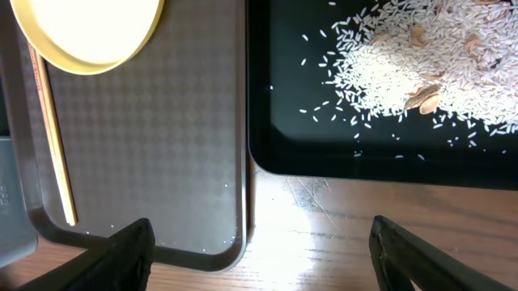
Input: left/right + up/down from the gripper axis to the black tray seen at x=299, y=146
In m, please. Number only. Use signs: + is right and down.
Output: [0.040, 0.033]
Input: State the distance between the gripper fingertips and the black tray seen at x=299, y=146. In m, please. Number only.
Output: 0.161
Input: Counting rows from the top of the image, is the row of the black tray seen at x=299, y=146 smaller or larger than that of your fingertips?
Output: smaller
